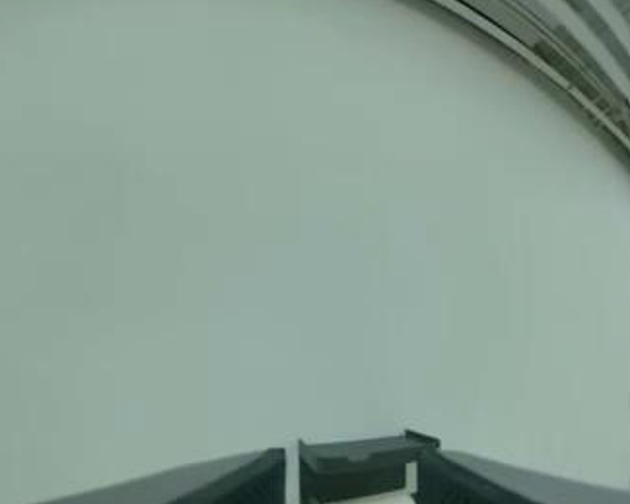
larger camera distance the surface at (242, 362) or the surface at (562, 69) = the surface at (562, 69)
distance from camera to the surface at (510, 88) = 956 mm
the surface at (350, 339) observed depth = 409 mm
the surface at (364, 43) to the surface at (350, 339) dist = 754 mm
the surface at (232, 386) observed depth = 344 mm
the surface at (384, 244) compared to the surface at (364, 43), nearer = the surface at (384, 244)
